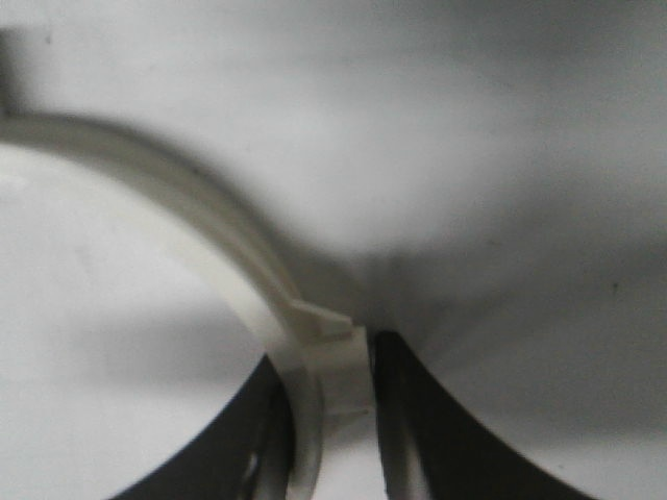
The camera is separated from the point at column 168, row 214 by 8.9 centimetres.
The range from the camera to the point at column 602, row 424 is 13.4 centimetres.
The distance separating the point at column 446, row 331 and the point at column 540, row 130 is roughly 5.0 centimetres.
